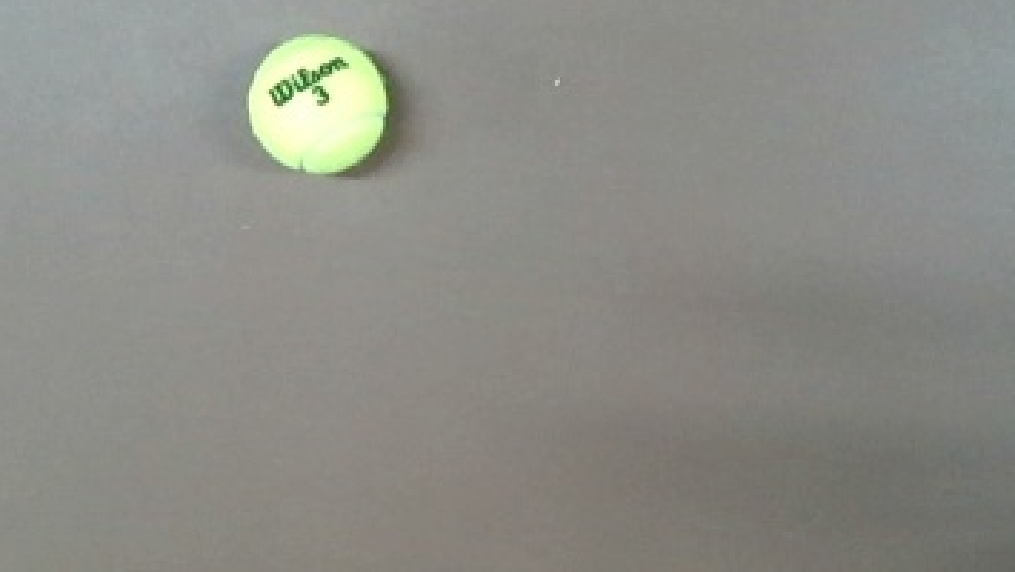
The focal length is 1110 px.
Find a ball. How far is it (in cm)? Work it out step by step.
Pixel: (318, 87)
Opposite edges: (318, 35), (318, 173)
Size in pixels = 173 - 35 = 138 px
True size ≈ 6.7 cm
Distance from the camera = focal length · true size / size in pixels = 1110 · 6.7 / 138 = 53.9 cm
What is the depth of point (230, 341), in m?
0.610
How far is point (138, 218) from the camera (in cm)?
60.5
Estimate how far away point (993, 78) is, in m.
0.576
